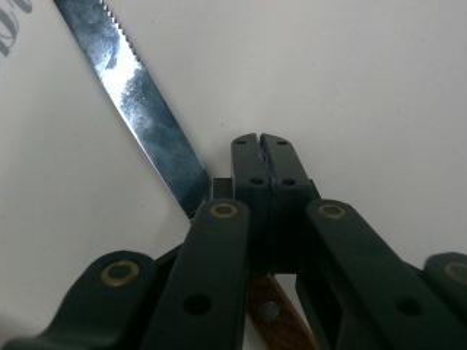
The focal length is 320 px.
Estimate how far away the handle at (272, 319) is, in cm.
9.5
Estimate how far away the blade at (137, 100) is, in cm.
10.7
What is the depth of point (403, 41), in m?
0.12
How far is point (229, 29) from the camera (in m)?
0.11
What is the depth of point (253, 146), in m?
0.10
